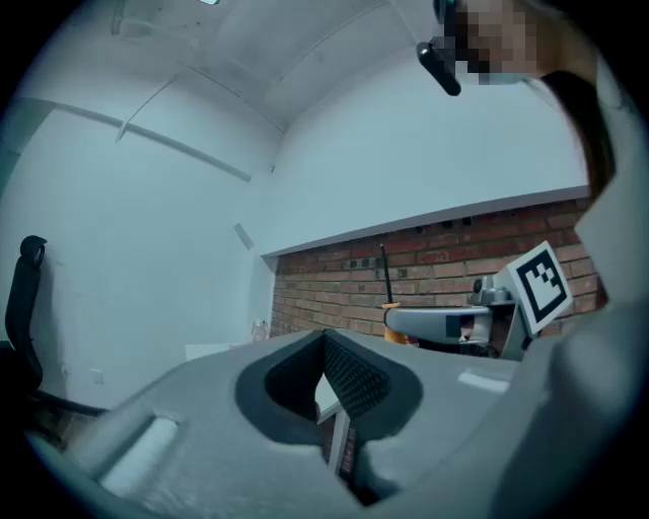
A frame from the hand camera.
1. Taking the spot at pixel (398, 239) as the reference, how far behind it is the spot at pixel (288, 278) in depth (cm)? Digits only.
47
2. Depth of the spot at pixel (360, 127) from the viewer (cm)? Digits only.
75
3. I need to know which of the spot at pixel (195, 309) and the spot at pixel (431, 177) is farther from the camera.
spot at pixel (195, 309)
